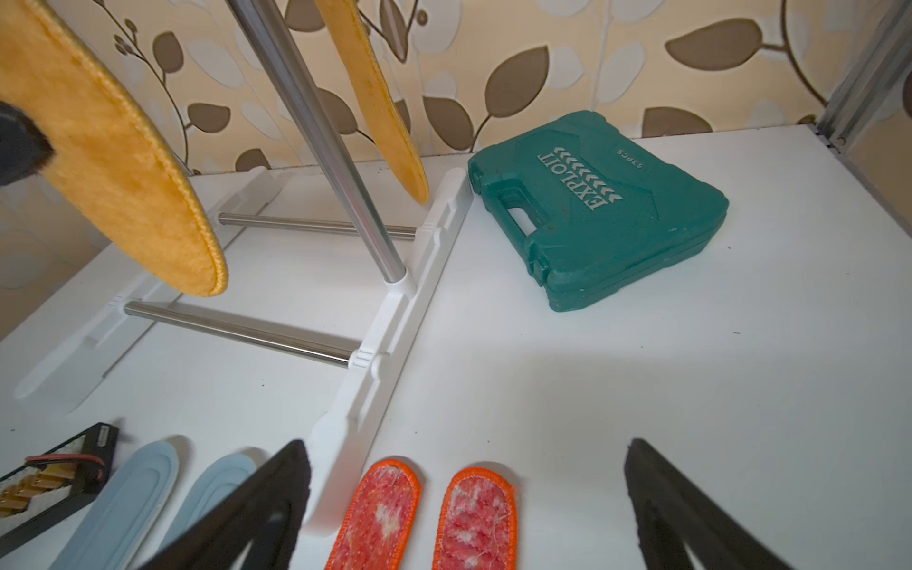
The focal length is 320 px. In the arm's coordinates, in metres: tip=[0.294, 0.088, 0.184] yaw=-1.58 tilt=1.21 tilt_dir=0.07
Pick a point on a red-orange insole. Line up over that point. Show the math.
Red-orange insole: at (375, 531)
Where the gripper would land: (512, 533)
Offset right in the picture ≈ -0.100 m
Offset up in the picture ≈ 0.002 m
Picture right, in the arm's axes = (cos(yaw), sin(yaw)) = (cos(-1.58), sin(-1.58)) = (-0.009, -1.000)
Picture up, in the arm's axes = (-sin(yaw), cos(yaw)) = (1.000, -0.009)
Move = offset right · picture right + offset up · picture up = -0.100 · (-0.009, -1.000) + 0.002 · (1.000, -0.009) = (0.003, 0.100) m
Target = tip + move = (0.294, 0.088) + (0.003, 0.100) = (0.297, 0.188) m
Length of the move = √(0.003² + 0.100²) = 0.100 m
Lined up already (within 0.02 m)? 0.100 ≥ 0.02, so no
